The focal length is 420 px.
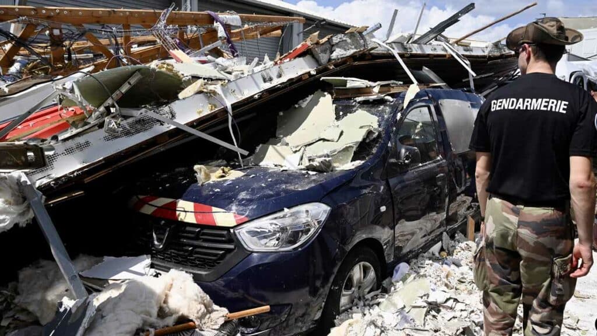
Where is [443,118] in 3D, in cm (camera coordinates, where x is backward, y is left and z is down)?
(-419, -144, -49)

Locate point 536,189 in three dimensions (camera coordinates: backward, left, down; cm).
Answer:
(-229, -129, 11)

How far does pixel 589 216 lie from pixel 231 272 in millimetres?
1954

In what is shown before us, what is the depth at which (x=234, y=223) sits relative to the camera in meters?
2.59

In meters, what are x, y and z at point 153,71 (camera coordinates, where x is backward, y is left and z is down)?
(-3.11, 1.06, -0.71)

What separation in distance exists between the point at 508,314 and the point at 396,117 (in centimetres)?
175

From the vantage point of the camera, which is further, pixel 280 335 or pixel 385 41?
pixel 385 41

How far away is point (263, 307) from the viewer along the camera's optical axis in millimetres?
2510

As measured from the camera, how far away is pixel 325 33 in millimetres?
16672

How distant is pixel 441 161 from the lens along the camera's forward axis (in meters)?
4.00

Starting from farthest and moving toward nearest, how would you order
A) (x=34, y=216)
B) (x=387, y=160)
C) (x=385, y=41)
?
(x=385, y=41) → (x=387, y=160) → (x=34, y=216)

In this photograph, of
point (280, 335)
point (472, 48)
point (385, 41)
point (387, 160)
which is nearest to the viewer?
point (280, 335)

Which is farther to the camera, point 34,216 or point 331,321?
point 331,321

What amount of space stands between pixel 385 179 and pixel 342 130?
22.8 inches

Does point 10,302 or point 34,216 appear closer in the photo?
point 34,216

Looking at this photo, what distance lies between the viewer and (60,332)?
6.68ft

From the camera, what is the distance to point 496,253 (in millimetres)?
2457

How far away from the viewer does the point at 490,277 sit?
2.52 meters

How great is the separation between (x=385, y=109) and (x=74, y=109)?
2.45m

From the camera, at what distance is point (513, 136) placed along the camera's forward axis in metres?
2.33

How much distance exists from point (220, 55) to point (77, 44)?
2.02 metres

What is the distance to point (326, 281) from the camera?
2.71 meters

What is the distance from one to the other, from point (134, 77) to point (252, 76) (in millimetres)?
1033
